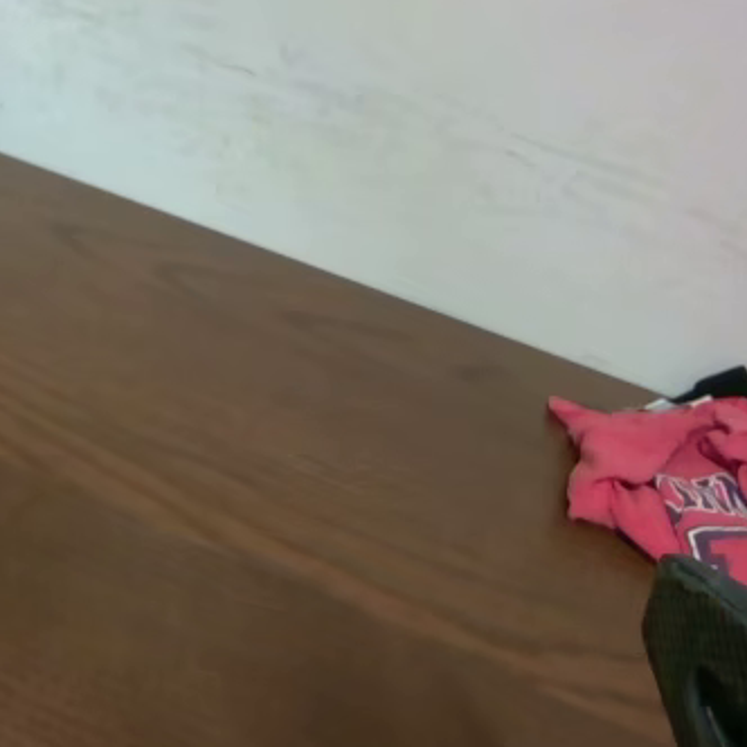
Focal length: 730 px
<question>Project the fingertip-to-fabric at (696,478) vector onto the approach axis: how long is it in centimeters?</question>
<answer>Approximately 31.2 centimetres</answer>
<question>How far across, left or right, is the fabric at (696,478) from the jaws in centimeters?</question>
<answer>Right 25.8 centimetres</answer>
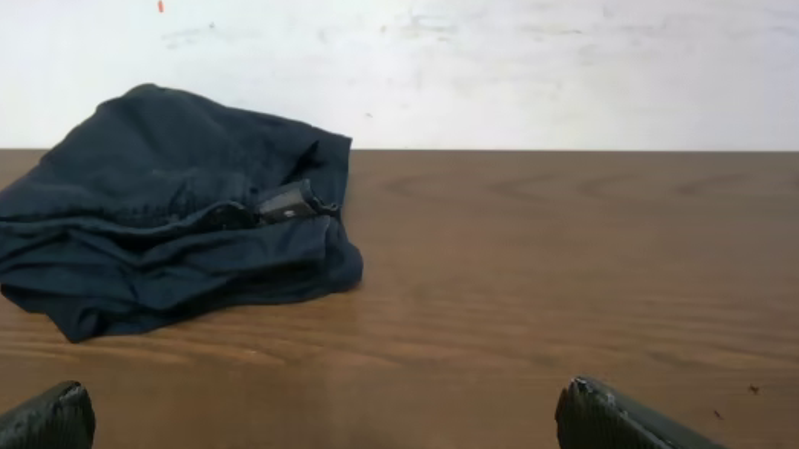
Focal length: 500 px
<question>Project the fingertip-to-fabric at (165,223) vector onto the approach axis: how long is it in centimeters?</question>
<answer>Approximately 21.5 centimetres</answer>
<question>How far across, left or right, is the fabric from the jaws in centimeters?</question>
<answer>Left 10.3 centimetres</answer>
